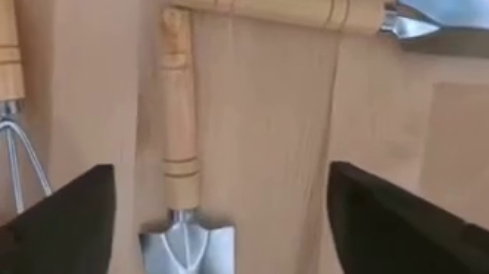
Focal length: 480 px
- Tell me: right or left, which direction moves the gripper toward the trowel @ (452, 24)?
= right
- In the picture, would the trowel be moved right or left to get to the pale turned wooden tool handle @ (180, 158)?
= left
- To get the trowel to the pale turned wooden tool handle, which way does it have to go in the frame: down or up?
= down
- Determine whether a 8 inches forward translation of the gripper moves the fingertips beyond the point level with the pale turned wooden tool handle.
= yes
